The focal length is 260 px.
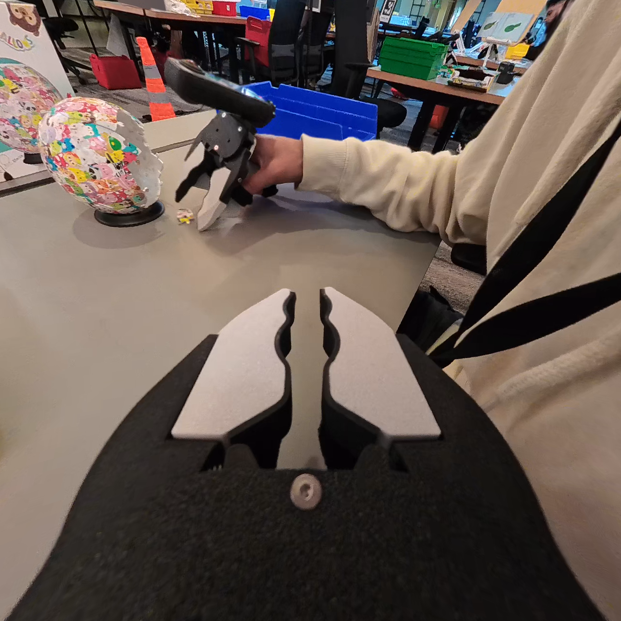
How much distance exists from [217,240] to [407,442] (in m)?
0.365

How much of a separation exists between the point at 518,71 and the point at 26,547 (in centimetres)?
294.9

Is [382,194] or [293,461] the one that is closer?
[293,461]

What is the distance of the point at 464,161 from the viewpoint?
1.106 ft

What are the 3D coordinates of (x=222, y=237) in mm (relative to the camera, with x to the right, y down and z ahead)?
(-126, -104, 371)

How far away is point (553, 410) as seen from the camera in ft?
0.506

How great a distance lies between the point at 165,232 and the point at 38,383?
229mm

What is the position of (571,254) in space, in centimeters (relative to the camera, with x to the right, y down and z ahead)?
(16.2, -3.5, 16.2)

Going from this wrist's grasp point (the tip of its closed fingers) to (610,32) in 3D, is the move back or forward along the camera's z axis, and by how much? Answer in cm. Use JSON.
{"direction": "forward", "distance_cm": 3.8}

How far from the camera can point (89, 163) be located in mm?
289

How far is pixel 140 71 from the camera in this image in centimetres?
352.5

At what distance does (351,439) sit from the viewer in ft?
0.229

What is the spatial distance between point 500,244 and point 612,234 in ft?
0.324

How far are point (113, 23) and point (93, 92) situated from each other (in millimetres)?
1023

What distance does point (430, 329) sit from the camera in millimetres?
432

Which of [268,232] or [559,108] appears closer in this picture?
[559,108]

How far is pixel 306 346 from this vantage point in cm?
26.4

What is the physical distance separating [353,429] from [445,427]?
2.2cm

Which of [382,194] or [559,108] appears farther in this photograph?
[382,194]

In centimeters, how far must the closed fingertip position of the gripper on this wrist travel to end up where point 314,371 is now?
12.4

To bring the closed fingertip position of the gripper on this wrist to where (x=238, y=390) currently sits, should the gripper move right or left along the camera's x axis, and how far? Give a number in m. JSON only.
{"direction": "left", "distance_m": 0.019}

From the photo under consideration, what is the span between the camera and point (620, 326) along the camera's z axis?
0.441 feet

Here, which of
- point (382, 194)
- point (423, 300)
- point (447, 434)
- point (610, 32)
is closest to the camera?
point (447, 434)

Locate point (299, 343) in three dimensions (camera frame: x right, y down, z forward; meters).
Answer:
(-0.011, 0.034, 0.266)

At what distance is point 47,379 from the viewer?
21.7cm

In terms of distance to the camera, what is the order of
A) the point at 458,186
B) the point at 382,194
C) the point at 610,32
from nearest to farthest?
the point at 610,32 < the point at 458,186 < the point at 382,194

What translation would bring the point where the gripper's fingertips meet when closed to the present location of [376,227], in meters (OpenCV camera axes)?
(0.111, -0.127, 0.286)
